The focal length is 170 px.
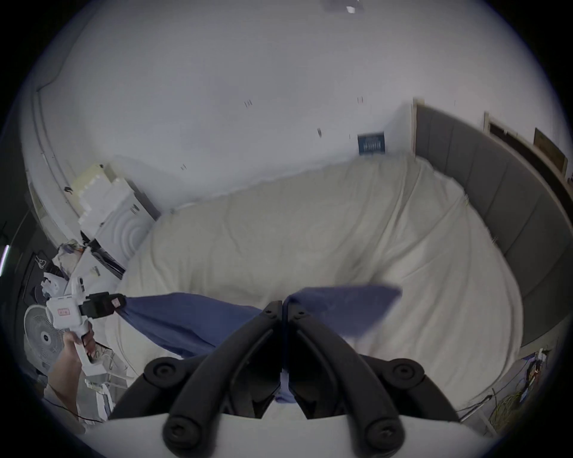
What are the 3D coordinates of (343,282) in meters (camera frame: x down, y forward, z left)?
(0.144, 0.433, -0.157)

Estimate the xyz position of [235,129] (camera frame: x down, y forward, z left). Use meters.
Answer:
(-0.603, 0.880, 0.310)

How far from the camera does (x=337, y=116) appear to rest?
0.793 m

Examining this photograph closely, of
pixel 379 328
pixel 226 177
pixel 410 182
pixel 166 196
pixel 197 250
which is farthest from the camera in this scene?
pixel 166 196

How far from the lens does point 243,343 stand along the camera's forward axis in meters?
0.060

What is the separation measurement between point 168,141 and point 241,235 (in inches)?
37.16

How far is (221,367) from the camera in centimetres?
4.4

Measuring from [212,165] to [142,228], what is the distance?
0.877 metres

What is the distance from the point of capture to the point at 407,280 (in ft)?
1.198

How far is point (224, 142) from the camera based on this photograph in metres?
0.937

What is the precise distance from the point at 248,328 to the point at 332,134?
104.7 centimetres

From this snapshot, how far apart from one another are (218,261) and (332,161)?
2.794 ft

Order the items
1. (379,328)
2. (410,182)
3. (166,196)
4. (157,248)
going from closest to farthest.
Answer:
(379,328), (410,182), (157,248), (166,196)

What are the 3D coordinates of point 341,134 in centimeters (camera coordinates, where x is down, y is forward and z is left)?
(-56.0, 86.8, -32.4)

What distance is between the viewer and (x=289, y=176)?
3.093ft

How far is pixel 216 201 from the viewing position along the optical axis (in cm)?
101.0

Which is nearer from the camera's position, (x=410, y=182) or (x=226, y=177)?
(x=410, y=182)

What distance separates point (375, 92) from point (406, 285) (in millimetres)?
972

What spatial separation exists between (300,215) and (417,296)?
1.632 feet

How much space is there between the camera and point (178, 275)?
63.9cm

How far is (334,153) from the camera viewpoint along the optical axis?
95.7 cm

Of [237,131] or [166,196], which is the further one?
[166,196]

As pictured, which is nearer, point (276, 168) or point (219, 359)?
point (219, 359)
